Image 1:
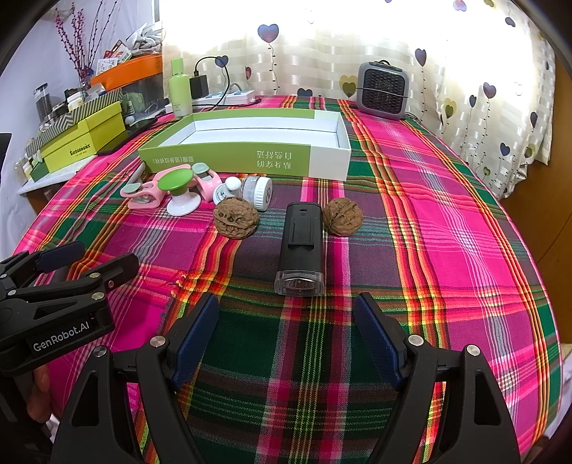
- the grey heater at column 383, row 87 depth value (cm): 35.7
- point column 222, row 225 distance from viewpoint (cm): 14.4
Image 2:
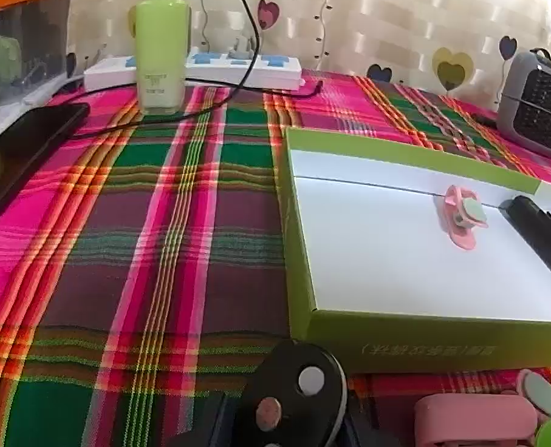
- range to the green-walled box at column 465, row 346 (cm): 12.2
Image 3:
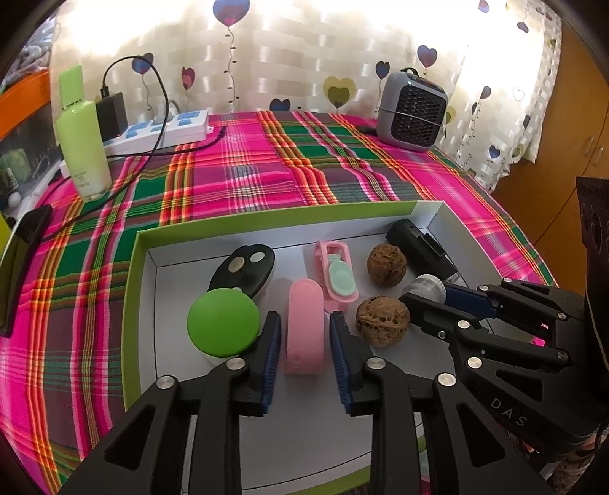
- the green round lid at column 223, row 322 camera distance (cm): 9.4
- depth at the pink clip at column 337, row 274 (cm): 13.0
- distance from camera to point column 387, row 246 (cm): 14.9
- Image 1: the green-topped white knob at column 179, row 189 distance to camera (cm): 16.3
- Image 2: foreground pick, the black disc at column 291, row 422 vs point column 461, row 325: black disc at column 291, row 422
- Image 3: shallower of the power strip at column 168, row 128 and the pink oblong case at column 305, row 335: pink oblong case
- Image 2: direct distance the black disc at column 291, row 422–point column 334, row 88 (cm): 42.2
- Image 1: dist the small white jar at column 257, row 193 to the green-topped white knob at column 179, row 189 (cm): 6.7
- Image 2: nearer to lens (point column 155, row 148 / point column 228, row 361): point column 228, row 361
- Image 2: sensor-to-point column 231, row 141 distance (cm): 27.8
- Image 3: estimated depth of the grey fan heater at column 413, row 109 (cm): 27.8
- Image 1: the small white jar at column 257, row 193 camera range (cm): 15.9
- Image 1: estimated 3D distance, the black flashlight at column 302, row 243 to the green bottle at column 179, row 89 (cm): 47.1
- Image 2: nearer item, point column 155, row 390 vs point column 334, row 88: point column 155, row 390
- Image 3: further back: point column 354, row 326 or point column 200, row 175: point column 200, row 175
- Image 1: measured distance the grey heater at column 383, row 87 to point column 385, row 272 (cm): 44.1
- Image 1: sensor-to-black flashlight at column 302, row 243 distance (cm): 12.6
